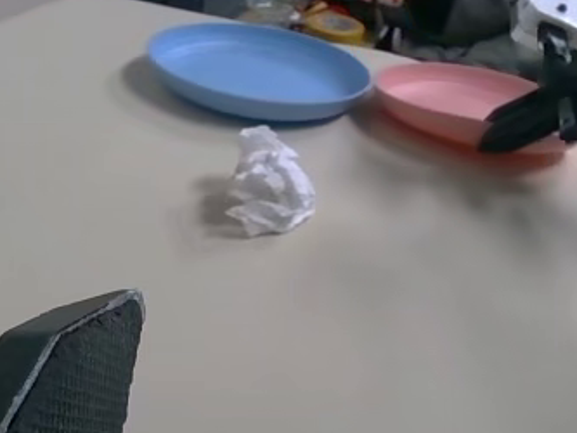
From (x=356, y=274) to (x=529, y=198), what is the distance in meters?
0.185

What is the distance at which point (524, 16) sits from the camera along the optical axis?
17.30 inches

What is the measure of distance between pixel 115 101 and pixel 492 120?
285mm

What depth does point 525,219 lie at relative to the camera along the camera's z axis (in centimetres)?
46.1

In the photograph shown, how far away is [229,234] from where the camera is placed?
391 mm

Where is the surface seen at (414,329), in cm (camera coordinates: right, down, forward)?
(6.3, 5.7, 33.6)

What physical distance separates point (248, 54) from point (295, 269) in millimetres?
345

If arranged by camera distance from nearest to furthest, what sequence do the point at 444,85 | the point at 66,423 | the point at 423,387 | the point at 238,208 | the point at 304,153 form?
the point at 66,423
the point at 423,387
the point at 238,208
the point at 304,153
the point at 444,85

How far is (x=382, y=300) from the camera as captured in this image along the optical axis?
354 mm

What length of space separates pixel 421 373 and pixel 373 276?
0.077 metres

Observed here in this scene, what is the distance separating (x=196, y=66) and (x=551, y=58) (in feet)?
0.976

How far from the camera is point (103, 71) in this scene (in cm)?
58.3

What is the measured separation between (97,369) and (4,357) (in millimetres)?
14

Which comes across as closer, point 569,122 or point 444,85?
point 569,122

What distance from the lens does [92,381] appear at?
0.083m

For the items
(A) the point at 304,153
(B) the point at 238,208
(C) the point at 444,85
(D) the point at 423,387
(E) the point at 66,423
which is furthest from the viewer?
(C) the point at 444,85

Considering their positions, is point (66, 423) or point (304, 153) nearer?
point (66, 423)

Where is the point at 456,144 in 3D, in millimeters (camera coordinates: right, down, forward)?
(133, -56, 542)

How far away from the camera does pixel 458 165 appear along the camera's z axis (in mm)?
517

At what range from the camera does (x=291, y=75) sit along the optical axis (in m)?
0.623

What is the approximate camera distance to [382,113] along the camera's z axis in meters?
0.588

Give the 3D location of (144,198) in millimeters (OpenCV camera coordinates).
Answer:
(-85, -10, 413)

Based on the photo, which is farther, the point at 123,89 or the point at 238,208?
the point at 123,89
